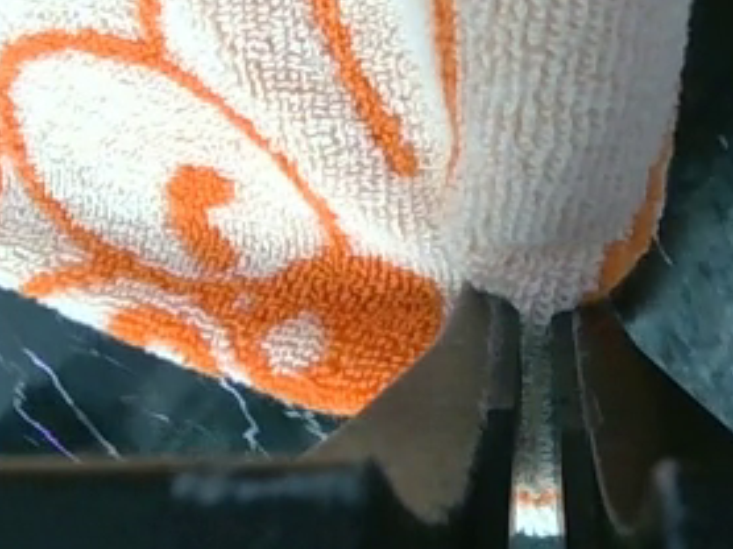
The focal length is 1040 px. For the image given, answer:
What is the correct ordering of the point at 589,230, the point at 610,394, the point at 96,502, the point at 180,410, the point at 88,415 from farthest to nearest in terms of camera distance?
the point at 88,415 > the point at 180,410 > the point at 589,230 > the point at 610,394 > the point at 96,502

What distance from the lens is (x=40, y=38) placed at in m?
0.158

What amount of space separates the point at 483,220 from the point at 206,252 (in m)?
0.059

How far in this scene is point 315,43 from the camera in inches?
5.15

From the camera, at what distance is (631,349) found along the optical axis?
0.106 m

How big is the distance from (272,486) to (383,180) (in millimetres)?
100

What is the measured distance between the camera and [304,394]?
180 millimetres

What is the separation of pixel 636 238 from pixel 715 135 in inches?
0.69

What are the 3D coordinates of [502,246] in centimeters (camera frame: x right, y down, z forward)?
(1.7, -0.3, 12.7)

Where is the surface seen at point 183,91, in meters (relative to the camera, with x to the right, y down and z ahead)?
(-0.025, -0.026, 0.149)

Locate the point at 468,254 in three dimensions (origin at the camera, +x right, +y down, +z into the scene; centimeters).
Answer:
(1.3, -0.3, 13.2)

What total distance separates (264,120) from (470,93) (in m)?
0.037

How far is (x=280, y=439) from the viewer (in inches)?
9.42

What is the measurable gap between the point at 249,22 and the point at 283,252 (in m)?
0.039

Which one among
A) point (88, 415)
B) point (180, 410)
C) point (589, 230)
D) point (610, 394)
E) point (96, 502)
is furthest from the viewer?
point (88, 415)

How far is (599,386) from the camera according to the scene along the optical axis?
0.098 meters

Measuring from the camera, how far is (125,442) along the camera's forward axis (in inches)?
10.99

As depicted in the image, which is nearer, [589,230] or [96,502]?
[96,502]

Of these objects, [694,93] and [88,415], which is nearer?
[694,93]

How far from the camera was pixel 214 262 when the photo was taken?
0.560 feet

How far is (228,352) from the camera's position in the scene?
18.3 cm

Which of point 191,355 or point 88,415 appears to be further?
point 88,415
